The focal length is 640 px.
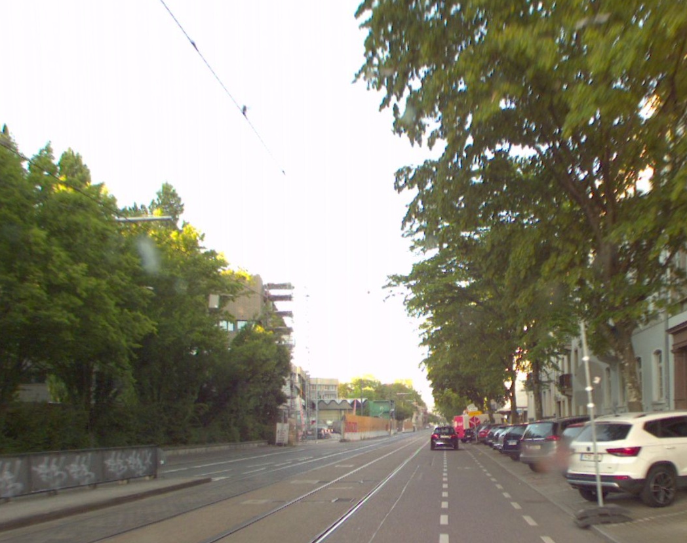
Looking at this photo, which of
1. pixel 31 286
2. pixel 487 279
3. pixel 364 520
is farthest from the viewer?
pixel 31 286

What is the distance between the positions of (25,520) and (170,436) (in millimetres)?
28388

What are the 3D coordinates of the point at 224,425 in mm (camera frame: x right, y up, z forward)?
(-8589, -11091, 45888)

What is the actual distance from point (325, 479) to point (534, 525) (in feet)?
30.8

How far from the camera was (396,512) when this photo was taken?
10.1 meters

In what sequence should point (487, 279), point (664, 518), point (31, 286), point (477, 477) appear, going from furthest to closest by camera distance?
point (31, 286) → point (477, 477) → point (487, 279) → point (664, 518)

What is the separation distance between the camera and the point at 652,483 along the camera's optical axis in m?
9.90

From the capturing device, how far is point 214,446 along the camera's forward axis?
1642 inches

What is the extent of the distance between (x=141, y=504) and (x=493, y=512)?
268 inches

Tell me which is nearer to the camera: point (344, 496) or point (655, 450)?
point (655, 450)

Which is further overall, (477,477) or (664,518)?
(477,477)

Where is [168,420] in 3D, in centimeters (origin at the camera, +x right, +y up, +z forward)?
(-1013, -860, 3696)

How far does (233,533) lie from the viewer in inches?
327

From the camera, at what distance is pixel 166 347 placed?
1498 inches

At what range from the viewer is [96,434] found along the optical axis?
3194 centimetres

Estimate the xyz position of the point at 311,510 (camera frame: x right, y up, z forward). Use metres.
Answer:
(-0.56, -4.00, 10.35)

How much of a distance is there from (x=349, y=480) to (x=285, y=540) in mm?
8869

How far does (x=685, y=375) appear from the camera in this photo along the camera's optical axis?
22441mm

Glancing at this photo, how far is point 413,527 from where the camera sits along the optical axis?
8570 mm

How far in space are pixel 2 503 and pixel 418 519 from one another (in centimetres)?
810

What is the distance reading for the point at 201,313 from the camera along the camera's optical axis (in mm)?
39061

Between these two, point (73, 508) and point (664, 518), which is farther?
point (73, 508)

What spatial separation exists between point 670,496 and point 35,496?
12.6 m
